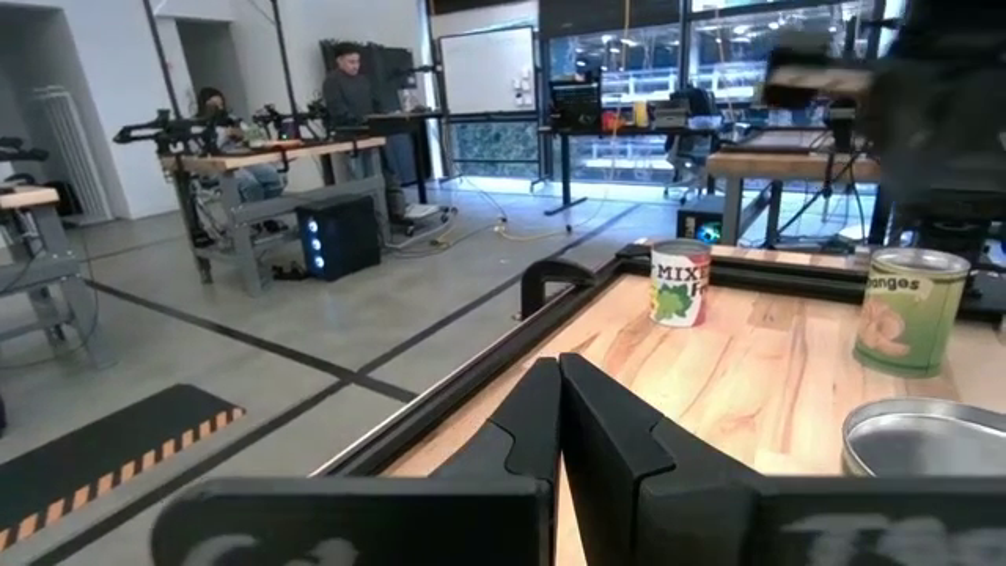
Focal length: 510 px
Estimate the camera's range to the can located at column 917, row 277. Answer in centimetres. 42 cm
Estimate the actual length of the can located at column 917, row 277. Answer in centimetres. 11 cm
